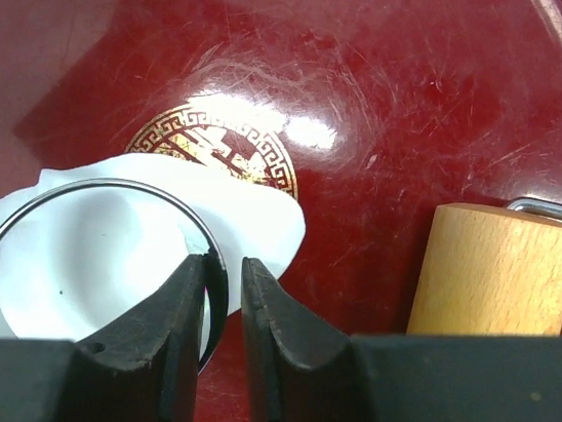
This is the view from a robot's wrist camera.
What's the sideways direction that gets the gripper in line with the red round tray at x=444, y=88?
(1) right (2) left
1
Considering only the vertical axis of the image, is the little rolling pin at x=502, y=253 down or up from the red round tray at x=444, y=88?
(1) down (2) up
1
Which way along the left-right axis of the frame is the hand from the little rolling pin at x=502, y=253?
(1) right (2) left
2
